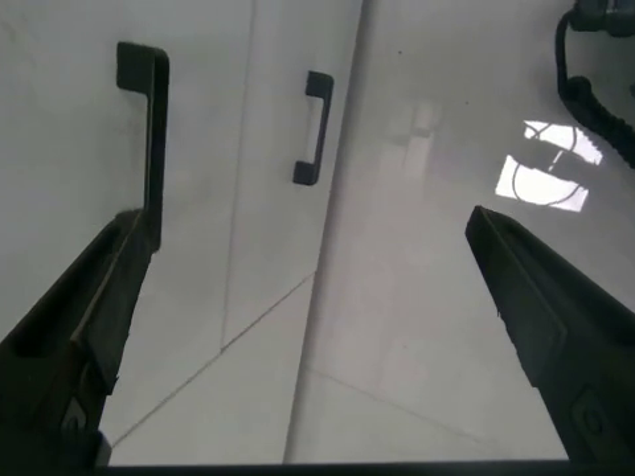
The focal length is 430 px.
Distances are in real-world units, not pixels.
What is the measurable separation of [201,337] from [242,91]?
0.582 feet

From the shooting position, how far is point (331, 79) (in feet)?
1.321

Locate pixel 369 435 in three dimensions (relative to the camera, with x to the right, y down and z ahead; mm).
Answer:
(84, 325, 721)

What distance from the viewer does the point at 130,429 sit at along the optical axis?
269mm

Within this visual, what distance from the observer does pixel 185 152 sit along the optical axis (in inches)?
9.78

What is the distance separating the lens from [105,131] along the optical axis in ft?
0.638

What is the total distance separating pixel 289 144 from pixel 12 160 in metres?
0.234

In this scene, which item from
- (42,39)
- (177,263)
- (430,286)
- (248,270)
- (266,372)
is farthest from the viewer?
(430,286)

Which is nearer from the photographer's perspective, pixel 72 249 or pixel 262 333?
pixel 72 249

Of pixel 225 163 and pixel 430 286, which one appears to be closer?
pixel 225 163

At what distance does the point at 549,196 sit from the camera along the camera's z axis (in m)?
0.539

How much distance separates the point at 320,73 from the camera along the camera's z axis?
38.3 cm

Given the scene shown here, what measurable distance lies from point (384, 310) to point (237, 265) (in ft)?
1.193

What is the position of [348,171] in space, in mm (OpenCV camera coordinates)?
(42, -94, 625)

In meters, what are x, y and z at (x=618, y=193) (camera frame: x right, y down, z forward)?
(0.333, -0.049, 0.514)

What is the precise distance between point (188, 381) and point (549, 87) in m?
0.492

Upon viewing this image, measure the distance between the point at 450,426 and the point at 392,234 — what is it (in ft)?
0.985

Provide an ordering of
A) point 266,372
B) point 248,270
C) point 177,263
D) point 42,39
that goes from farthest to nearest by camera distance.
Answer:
point 266,372 → point 248,270 → point 177,263 → point 42,39

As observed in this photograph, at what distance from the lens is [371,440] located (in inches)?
28.46

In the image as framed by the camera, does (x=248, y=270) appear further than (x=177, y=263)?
Yes

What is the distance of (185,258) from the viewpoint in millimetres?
275

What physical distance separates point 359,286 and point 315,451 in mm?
333

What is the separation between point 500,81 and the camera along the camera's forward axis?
0.531m
